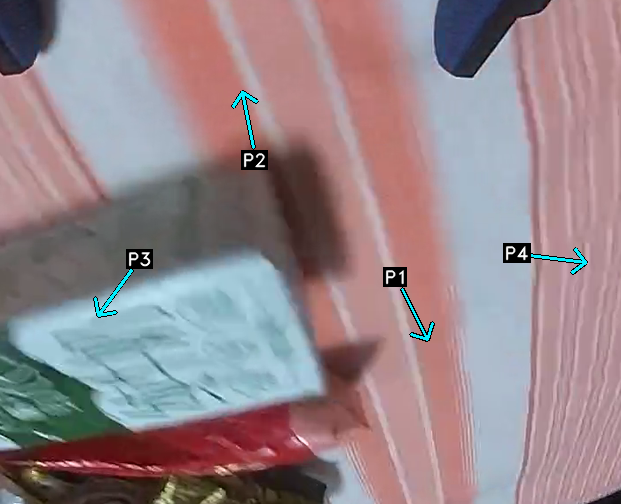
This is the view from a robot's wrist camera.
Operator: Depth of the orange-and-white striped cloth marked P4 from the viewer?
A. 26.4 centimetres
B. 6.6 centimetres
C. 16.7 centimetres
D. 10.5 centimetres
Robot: C
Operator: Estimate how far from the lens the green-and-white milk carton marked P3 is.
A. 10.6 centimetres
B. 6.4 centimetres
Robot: A
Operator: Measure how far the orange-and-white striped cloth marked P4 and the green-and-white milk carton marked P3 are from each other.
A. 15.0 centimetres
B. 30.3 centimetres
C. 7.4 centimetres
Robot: A
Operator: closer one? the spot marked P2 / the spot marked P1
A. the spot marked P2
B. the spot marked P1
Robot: A
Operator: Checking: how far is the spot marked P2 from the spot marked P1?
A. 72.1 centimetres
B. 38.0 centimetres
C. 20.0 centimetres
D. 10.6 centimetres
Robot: D
